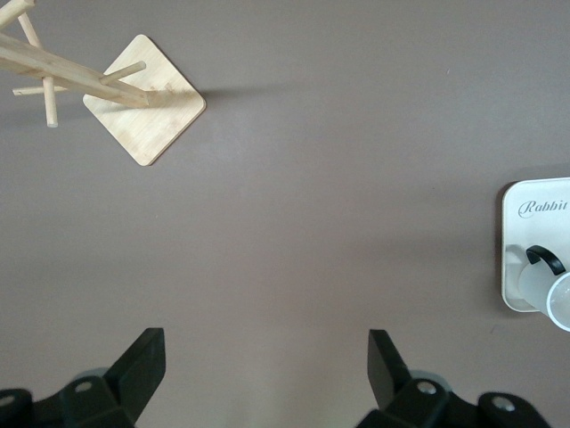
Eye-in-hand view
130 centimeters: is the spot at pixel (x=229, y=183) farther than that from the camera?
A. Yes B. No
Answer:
B
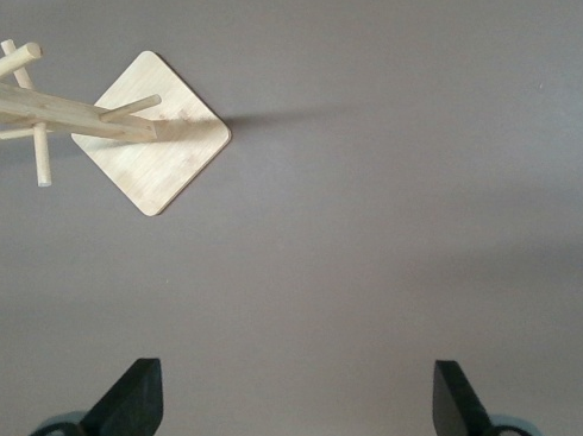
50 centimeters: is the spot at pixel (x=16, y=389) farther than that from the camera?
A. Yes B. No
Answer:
A
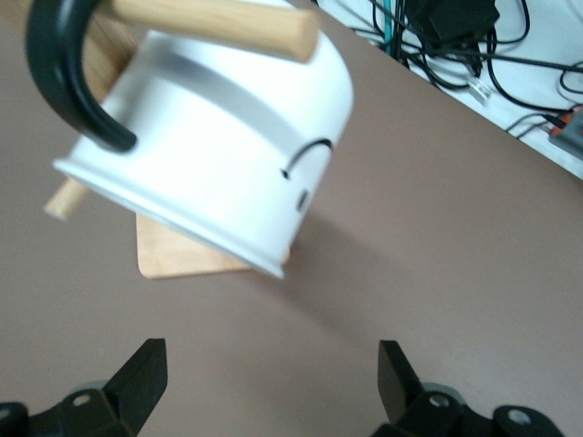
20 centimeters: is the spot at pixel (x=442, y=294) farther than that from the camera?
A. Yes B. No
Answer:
A
